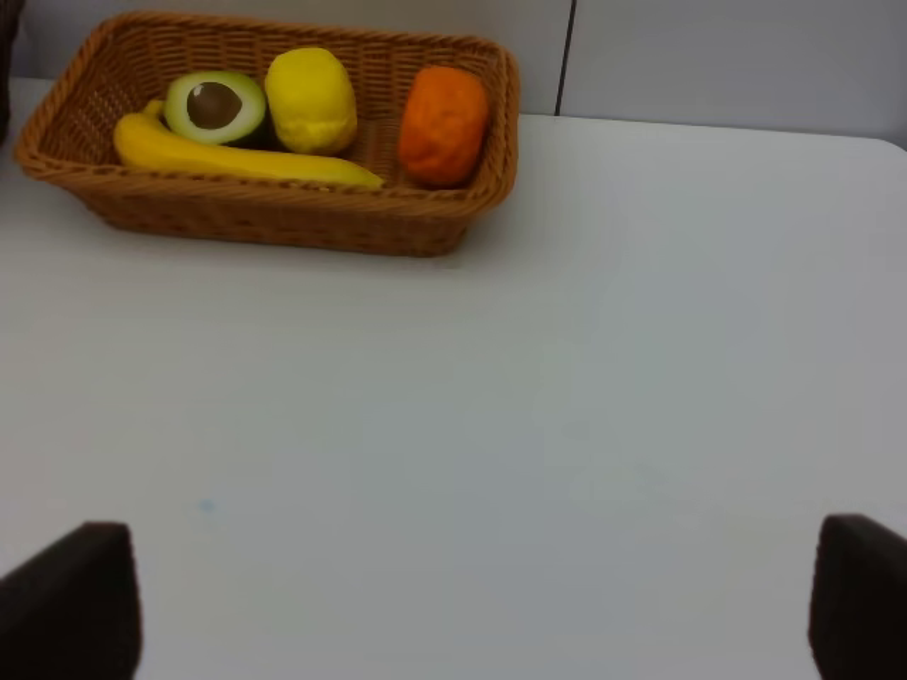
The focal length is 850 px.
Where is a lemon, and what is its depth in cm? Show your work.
Pixel: (306, 84)
Edges: (298, 50), (327, 155)
Size in pixels = sqrt((327 - 298)^2 + (155 - 50)^2) = 109 px
Real size: about 7.2 cm
Depth = focal length * real size / size in pixels = 850 * 7.2 / 109 = 56.1 cm
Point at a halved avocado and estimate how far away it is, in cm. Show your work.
Pixel: (213, 106)
Edges: (165, 108), (265, 108)
Size in pixels = 265 - 165 = 100 px
Real size: about 6.8 cm
Depth = focal length * real size / size in pixels = 850 * 6.8 / 100 = 57.8 cm
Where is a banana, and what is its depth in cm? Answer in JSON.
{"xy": [146, 145], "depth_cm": 54.2}
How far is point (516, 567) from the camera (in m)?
0.410
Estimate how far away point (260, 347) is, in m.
0.500
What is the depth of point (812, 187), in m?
0.631
